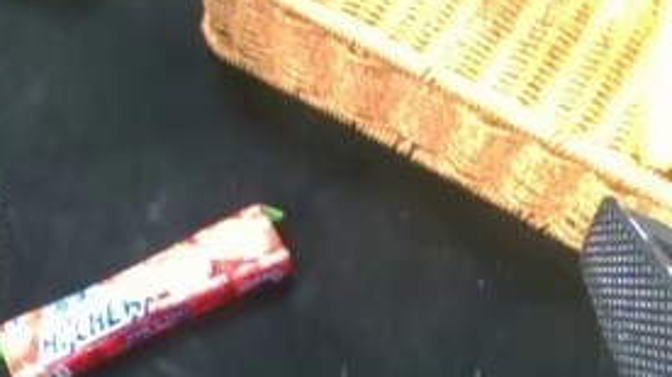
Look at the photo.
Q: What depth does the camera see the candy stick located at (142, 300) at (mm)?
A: The camera is 331 mm from the candy stick located at (142, 300).
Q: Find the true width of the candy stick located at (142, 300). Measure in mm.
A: I'd say 31 mm.
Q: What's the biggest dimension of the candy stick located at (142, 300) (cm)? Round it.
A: Probably 13 cm.
